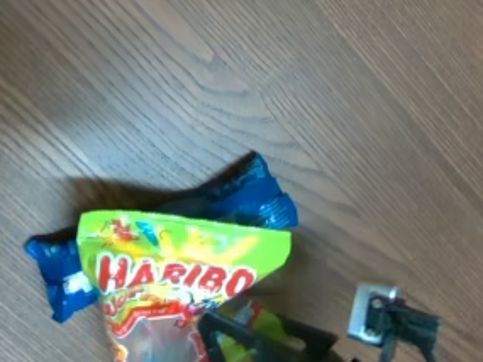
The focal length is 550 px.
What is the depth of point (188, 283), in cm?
38.2
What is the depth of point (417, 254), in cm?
49.1
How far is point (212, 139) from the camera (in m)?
0.428
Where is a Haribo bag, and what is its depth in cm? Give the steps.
Pixel: (170, 264)
Edge pixels: (103, 310), (281, 264)
Apparent size = sqrt((281 - 103)^2 + (310 - 264)^2) = 184 px
Physical size ≈ 13.1 cm
Depth = focal length * physical size / apparent size = 550 * 13.1 / 184 = 39.2 cm
